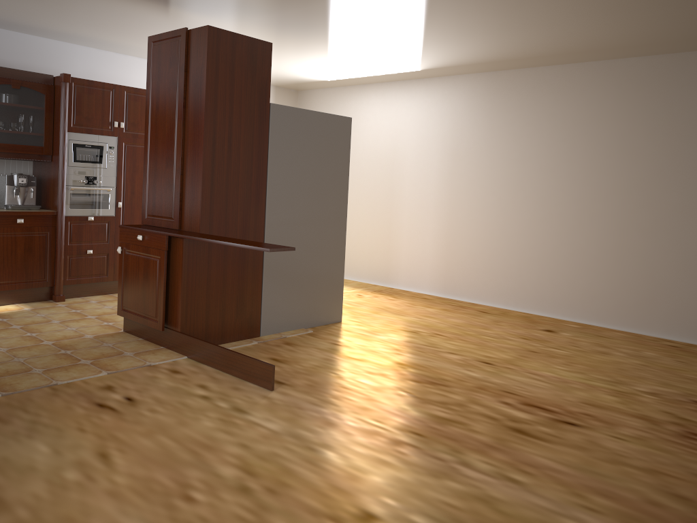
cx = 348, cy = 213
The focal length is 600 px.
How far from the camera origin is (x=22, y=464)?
2.39 meters

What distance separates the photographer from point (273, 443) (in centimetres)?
270

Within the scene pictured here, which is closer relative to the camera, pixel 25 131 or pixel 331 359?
pixel 331 359

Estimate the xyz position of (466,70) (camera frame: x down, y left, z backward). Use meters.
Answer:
(-1.50, -1.24, -6.33)

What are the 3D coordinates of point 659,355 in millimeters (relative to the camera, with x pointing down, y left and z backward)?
(1086, -2381, -4610)

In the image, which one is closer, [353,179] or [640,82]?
[640,82]

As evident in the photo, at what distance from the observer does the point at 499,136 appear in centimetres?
626

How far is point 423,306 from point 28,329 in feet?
11.6

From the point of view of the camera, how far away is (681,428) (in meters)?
3.13

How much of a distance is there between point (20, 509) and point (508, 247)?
5.01 meters

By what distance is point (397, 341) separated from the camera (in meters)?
4.63

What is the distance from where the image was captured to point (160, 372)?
362 centimetres

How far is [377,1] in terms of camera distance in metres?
4.14

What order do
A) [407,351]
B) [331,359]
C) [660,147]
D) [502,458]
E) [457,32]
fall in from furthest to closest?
[660,147] → [457,32] → [407,351] → [331,359] → [502,458]

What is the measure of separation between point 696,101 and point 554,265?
1894mm

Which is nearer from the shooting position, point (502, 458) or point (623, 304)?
point (502, 458)

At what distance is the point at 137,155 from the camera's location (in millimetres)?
5950

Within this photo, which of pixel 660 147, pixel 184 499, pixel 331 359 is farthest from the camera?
pixel 660 147

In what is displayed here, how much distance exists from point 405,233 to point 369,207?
24.5 inches

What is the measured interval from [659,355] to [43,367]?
4.31 meters

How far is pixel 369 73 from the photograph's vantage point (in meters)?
6.79

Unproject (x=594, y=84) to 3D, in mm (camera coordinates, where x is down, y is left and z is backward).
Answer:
(-1206, -2297, -5618)

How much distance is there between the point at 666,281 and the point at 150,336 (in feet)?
14.0
